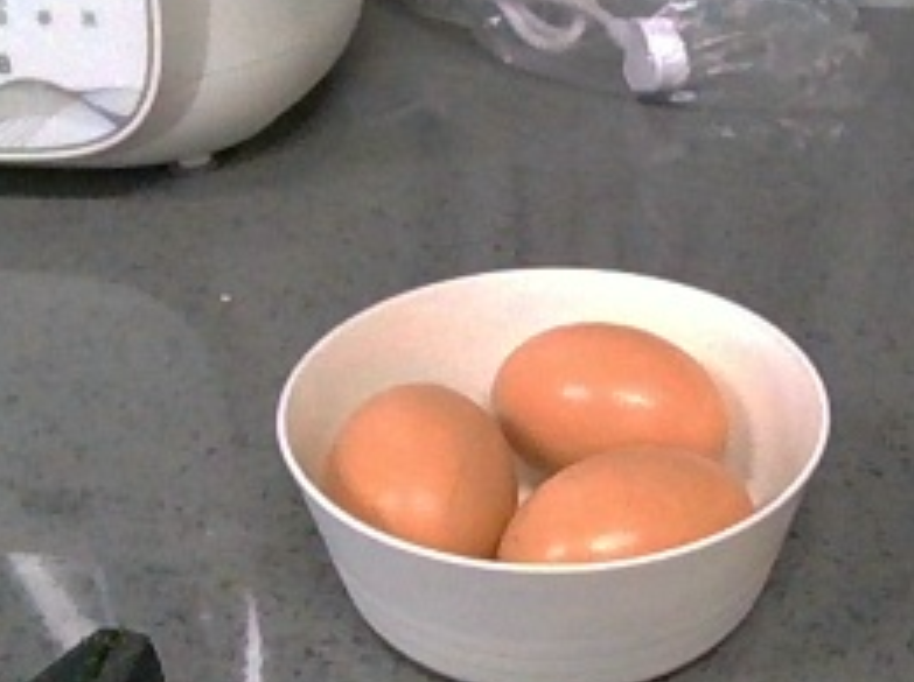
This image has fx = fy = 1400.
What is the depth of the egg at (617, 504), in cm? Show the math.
Real size ≈ 4.6 cm
Edges: (514, 523), (738, 483)
Apparent size = √((738 - 514)² + (523 - 483)²) = 228 px
Depth = focal length × real size / apparent size = 1400 × 4.6 / 228 = 28.2 cm
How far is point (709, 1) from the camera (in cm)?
58.8
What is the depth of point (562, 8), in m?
0.64
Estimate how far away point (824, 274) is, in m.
0.46
